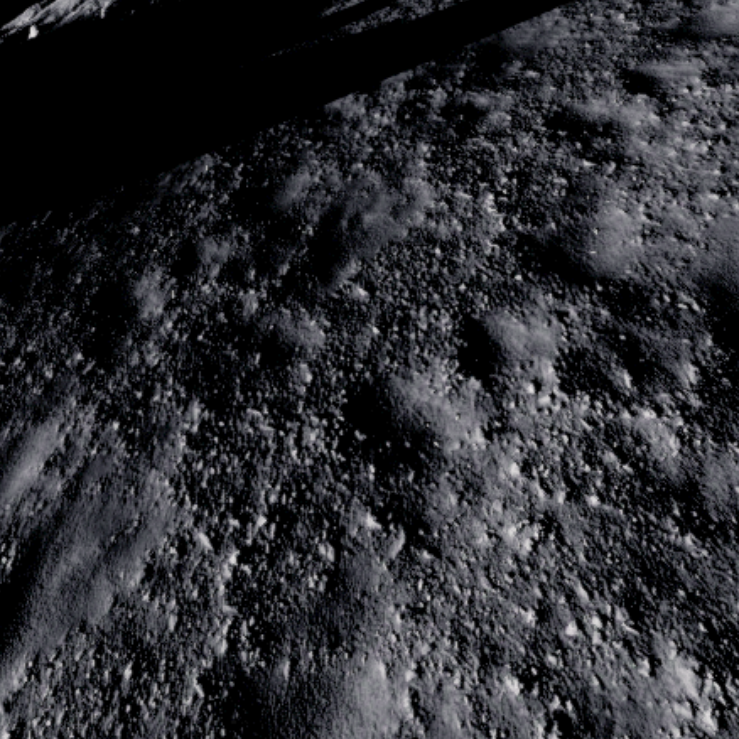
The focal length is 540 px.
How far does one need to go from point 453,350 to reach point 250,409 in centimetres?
187

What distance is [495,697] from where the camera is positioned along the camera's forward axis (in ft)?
9.90

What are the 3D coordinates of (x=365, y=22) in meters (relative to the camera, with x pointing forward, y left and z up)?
(10.42, 0.09, 7.09)

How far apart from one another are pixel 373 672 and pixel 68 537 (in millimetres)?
2917

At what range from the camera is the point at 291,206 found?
678 centimetres

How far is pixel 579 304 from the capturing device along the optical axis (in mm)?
4265

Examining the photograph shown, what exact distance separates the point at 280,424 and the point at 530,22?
24.1ft

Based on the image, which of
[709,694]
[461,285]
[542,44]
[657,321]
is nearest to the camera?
[709,694]

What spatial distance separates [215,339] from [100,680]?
292cm

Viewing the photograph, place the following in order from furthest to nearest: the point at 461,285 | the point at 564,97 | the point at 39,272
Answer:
the point at 39,272
the point at 564,97
the point at 461,285

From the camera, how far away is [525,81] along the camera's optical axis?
21.8ft

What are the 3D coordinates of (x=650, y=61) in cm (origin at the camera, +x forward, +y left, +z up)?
(590, -340, 373)

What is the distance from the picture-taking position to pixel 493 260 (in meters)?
4.94

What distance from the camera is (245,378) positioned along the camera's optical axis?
17.1 ft

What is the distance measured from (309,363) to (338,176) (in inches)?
120

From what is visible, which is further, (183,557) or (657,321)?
(183,557)

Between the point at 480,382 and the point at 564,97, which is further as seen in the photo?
the point at 564,97

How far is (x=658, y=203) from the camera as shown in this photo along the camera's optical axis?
4552 millimetres

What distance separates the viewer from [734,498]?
3.03 metres

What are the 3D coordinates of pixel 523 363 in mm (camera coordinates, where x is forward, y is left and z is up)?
(4158, -1221, 57)

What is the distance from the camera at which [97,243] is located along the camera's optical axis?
25.6ft

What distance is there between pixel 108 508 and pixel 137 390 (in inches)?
48.8

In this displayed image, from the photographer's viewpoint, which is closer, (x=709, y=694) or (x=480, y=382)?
(x=709, y=694)
